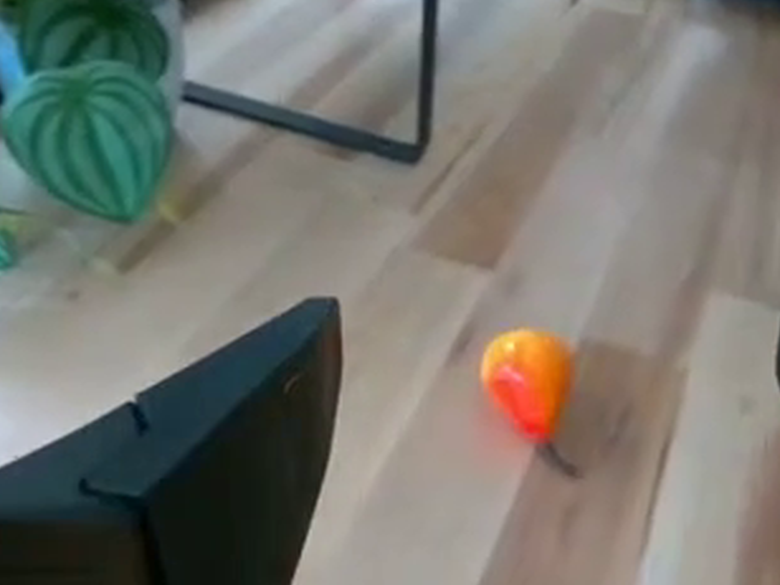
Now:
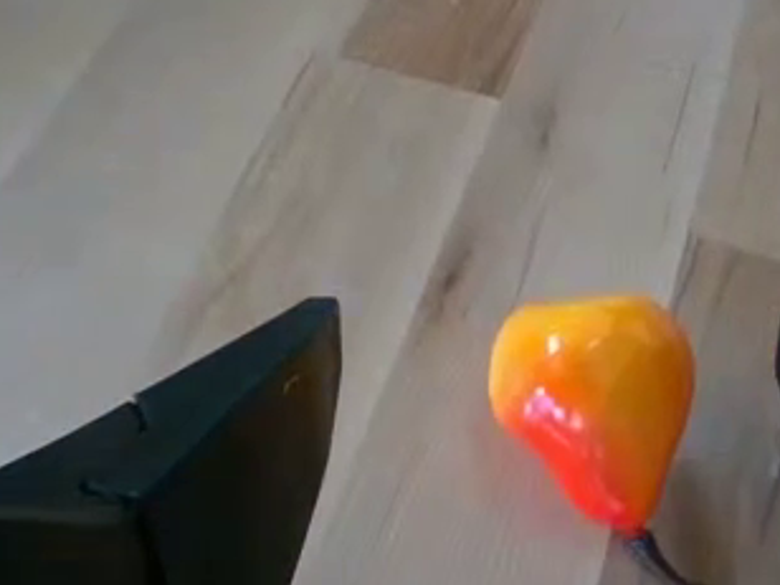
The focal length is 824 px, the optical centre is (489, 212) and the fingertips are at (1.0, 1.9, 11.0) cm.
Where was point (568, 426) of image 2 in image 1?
[516, 381]
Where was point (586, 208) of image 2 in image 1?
[531, 321]
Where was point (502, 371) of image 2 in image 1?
[487, 363]
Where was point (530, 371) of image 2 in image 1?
[499, 359]
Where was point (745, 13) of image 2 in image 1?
[616, 247]
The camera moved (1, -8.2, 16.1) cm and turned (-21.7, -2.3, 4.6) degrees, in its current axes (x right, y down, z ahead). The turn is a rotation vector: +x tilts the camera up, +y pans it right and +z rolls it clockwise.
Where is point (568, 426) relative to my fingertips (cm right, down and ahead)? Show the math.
Same point in image 1: (516, 381)
Lens distortion: small
Without the rotation = (516, 381) rotated by (21.7, 2.3, -4.6) degrees = (550, 61)
Shift in y = 61 - 426 = -365 px
Pixels from centre = 61 - 212 = -151 px
Depth = (focal length * move down - pixels from centre * move ahead) / shift = (824 * (-8.2) - (-151) * 16.1) / (-365) = (-6756.8 - (-2431.1)) / (-365) = -4325.7 / (-365) = 11.9 cm
Right of the camera = (x - centre x) * depth / focal length = (568 - 489) * 11.9 / 824 = 1.1 cm
Down from the camera = (y - centre y) * depth / focal length = (426 - 212) * 11.9 / 824 = 3.1 cm
From the fingertips = (right, down, depth) - fingertips = (1.1, 3.1, 11.9) - (1.0, 1.9, 11.0) = (0.1, 1.2, 0.9) cm
Between the fingers? maybe
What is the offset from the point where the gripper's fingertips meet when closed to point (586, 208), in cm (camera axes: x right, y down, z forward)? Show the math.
Same point in image 1: (531, 321)
Lens distortion: small
Without the rotation = (531, 321) rotated by (21.7, 2.3, -4.6) degrees = (562, -1)
Shift in y = -1 - 208 = -209 px
Pixels from centre = -1 - 212 = -213 px
Depth = (focal length * move down - pixels from centre * move ahead) / shift = (824 * (-8.2) - (-213) * 16.1) / (-209) = (-6756.8 - (-3429.3)) / (-209) = -3327.5 / (-209) = 15.9 cm
Right of the camera = (x - centre x) * depth / focal length = (586 - 489) * 15.9 / 824 = 1.9 cm
Down from the camera = (y - centre y) * depth / focal length = (208 - 212) * 15.9 / 824 = -0.1 cm
From the fingertips = (right, down, depth) - fingertips = (1.9, -0.1, 15.9) - (1.0, 1.9, 11.0) = (0.9, -2.0, 4.9) cm
Between the fingers? no
